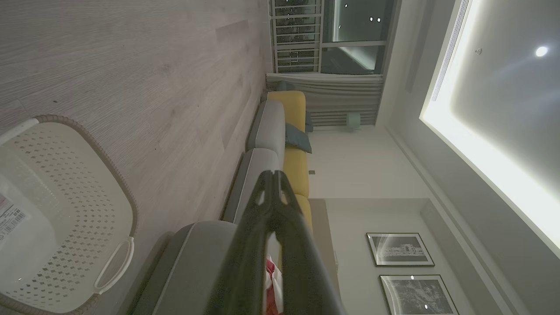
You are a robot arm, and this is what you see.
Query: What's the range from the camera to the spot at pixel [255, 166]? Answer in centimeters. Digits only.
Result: 180.5
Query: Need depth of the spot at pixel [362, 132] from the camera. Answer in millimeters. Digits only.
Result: 4379
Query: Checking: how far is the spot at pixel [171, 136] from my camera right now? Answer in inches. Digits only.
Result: 35.0
